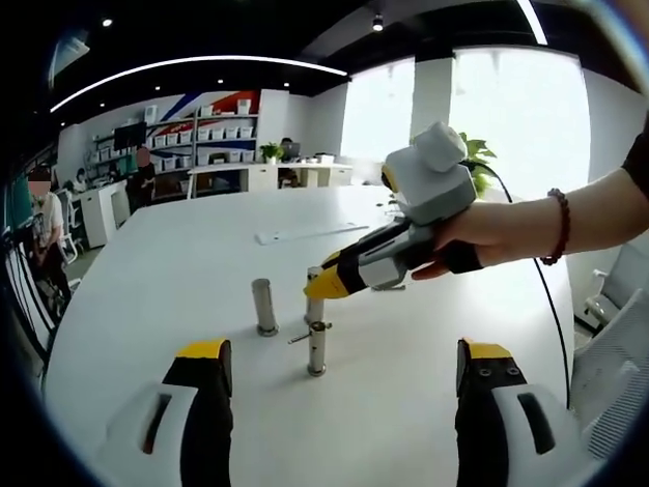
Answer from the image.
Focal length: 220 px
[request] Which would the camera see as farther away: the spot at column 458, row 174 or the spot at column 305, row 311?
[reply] I think the spot at column 305, row 311.
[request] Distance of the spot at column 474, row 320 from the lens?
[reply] Somewhere near 9.7 inches.
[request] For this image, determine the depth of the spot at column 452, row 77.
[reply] About 73.7 inches from the camera.
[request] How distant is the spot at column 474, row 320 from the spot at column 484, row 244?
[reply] Roughly 6.7 inches in a straight line.
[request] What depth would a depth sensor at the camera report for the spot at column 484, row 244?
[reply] About 5.7 inches.
